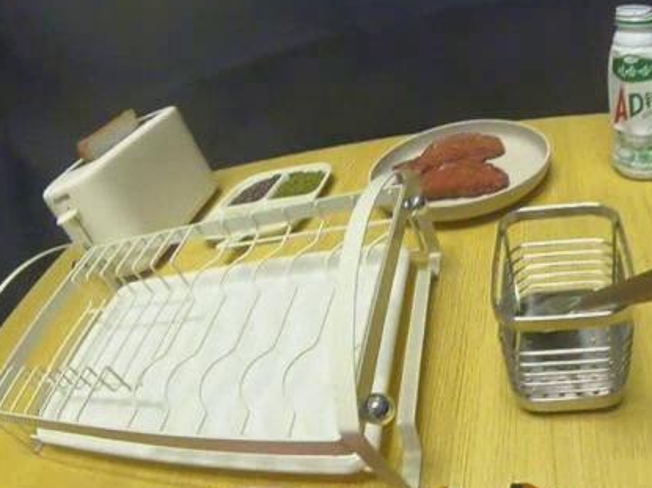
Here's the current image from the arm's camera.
So how far away from us is the spoon at [635, 289] in this picture?
[A] 95 millimetres [B] 174 millimetres
=> B
How big is the depth gap between point [80, 402] and point [514, 463]?
[A] 400 millimetres [B] 204 millimetres
=> B
Along the viewing direction, how far away is point [107, 30]?
[A] 771 millimetres [B] 362 millimetres
=> A
What's the camera depth reading for point [578, 30]?
[A] 2076 millimetres [B] 4061 millimetres [C] 543 millimetres [D] 1061 millimetres
=> C
How far is point [627, 140] from me, looking through this camera?
[A] 416 millimetres [B] 233 millimetres [C] 130 millimetres
=> A
Please tell me the depth of point [567, 168] as seen from the camera.
[A] 501 millimetres [B] 806 millimetres
=> A
From the camera, how far is point [305, 206]?
[A] 213 millimetres [B] 436 millimetres
=> B
What is the true 3D distance from point [514, 463] to the spoon at [635, 289]?
[A] 41 millimetres [B] 134 millimetres [C] 23 millimetres [D] 74 millimetres
=> B
